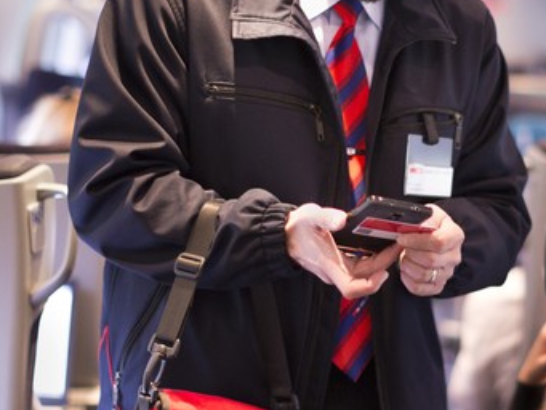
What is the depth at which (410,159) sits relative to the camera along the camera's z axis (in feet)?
8.01

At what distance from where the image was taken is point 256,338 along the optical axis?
7.98 ft

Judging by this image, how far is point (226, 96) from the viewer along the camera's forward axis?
2.37 meters

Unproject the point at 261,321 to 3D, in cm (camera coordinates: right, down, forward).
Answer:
(-2, 20, 242)

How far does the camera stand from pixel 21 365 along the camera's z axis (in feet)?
12.0

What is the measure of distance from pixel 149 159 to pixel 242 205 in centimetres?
18

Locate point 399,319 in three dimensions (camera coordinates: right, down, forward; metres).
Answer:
(0.22, 0.20, 2.45)

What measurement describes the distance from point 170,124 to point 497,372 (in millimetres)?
3607

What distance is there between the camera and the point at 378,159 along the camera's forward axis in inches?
96.7

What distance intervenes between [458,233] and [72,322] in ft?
8.72

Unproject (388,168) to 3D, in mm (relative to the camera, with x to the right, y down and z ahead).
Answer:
(203, -64, 2452)

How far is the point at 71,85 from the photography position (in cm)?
744

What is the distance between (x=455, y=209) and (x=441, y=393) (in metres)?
0.34

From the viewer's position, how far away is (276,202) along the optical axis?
7.51 feet

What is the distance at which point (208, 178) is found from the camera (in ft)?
7.95

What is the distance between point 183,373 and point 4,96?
589 cm

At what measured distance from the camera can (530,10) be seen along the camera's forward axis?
17.9 m

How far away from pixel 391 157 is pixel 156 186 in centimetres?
43
